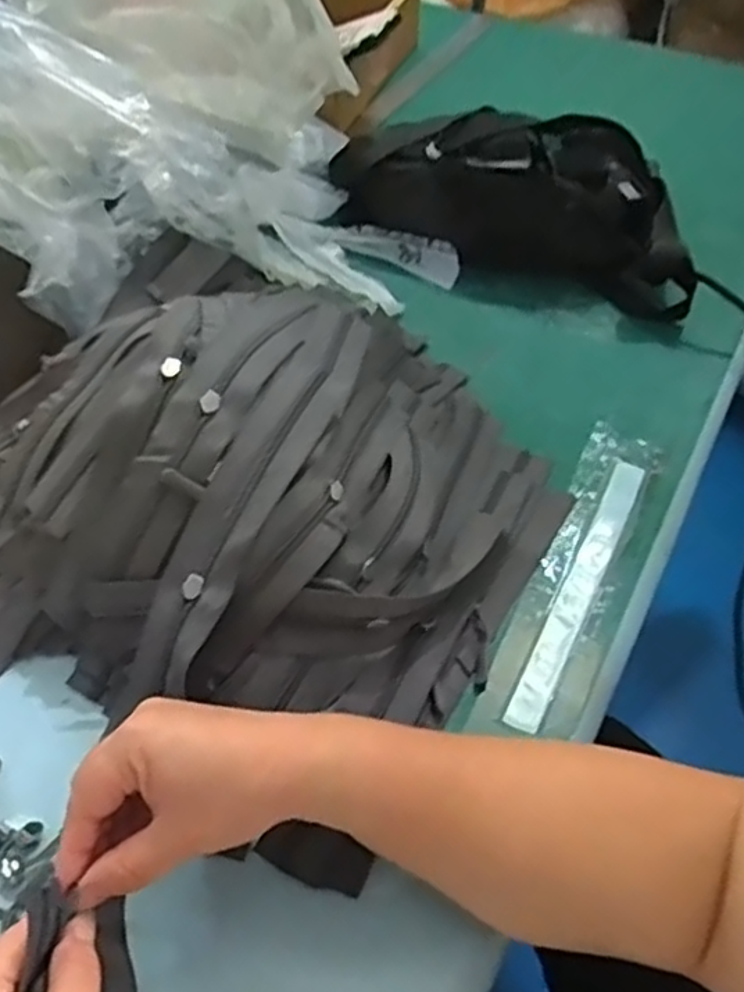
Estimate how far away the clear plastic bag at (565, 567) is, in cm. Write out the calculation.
Edges: (642, 439), (515, 732)
Physical size: about 19.9 cm
Size in pixels = sqrt((642 - 515)^2 + (732 - 439)^2) = 319 px
Focal length: about 840 px
Depth = focal length * physical size / size in pixels = 840 * 19.9 / 319 = 52.4 cm
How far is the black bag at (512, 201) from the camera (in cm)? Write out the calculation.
Edges: (328, 166), (697, 279)
Physical size: about 32.4 cm
Size in pixels = sqrt((697 - 328)^2 + (279 - 166)^2) = 386 px
Depth = focal length * physical size / size in pixels = 840 * 32.4 / 386 = 70.5 cm
